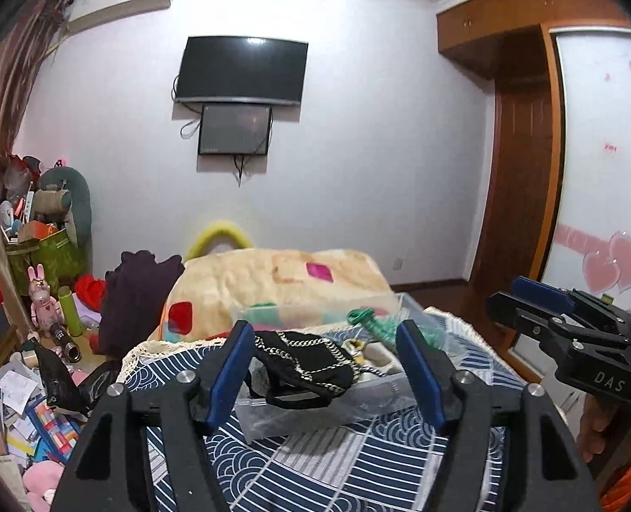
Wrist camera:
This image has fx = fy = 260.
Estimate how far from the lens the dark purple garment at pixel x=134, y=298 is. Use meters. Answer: 0.601 meters
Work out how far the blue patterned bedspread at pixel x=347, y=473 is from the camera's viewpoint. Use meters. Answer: 0.187 meters
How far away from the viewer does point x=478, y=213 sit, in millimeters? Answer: 2081 millimeters
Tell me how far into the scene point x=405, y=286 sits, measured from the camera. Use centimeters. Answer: 210.0 centimeters
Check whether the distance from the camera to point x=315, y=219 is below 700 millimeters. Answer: no
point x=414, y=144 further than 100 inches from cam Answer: no
